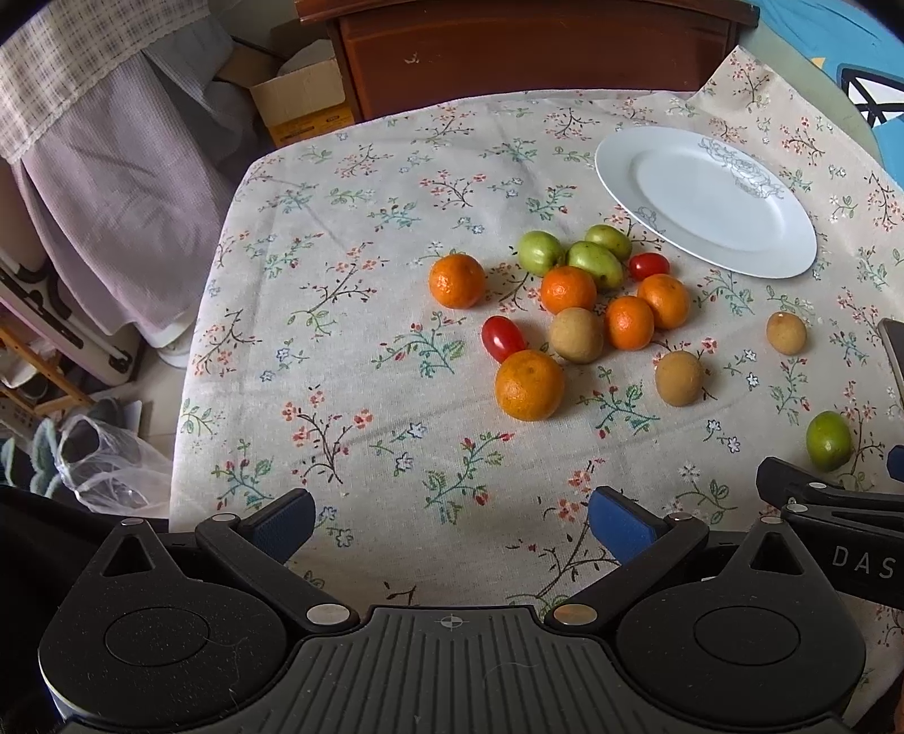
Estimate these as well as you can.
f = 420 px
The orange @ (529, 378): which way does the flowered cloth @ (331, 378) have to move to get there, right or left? right
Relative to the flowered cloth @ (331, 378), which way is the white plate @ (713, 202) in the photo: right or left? right
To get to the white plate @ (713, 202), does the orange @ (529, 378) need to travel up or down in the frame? up
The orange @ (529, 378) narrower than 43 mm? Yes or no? yes
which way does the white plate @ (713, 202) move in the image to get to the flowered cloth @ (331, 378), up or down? down
